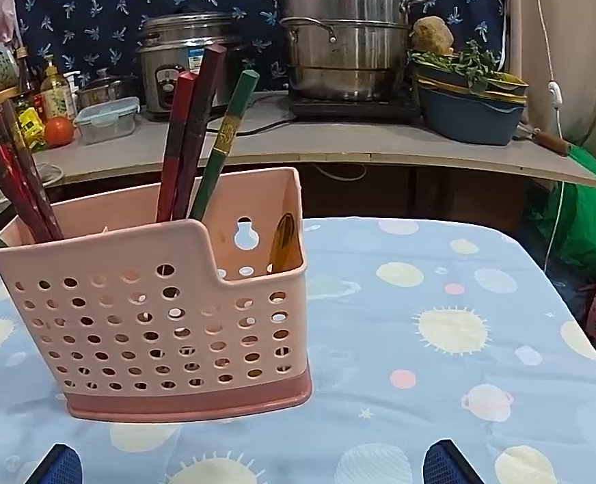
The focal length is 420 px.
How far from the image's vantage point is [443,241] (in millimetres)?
478

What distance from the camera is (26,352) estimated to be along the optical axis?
1.065ft

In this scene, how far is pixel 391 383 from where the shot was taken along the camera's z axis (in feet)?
0.936

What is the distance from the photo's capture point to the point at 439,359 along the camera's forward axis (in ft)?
1.000

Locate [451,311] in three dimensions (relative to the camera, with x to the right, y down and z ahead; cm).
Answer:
(13.8, 5.7, 35.8)

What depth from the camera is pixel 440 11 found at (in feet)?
3.337

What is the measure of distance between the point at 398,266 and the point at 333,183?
398mm

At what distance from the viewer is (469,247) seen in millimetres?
466

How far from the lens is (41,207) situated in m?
0.241

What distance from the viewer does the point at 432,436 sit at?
0.796 ft

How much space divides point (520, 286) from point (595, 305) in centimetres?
59.2

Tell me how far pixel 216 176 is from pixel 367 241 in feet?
1.009

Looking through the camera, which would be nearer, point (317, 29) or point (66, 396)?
point (66, 396)

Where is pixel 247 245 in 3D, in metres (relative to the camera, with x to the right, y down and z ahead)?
(-0.033, 0.002, 0.280)

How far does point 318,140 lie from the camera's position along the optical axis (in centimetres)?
74.5

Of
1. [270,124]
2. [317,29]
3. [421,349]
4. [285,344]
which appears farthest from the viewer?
[270,124]

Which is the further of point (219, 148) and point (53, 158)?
point (53, 158)

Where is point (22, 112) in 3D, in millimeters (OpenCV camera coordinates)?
(-687, -377, 899)

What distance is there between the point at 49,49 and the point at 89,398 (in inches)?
50.41

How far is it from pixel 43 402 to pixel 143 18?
1.151 meters

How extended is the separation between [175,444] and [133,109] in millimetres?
795

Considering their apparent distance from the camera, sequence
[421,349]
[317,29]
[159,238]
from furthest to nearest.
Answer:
[317,29] > [421,349] > [159,238]

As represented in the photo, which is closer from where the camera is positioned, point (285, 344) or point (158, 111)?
point (285, 344)
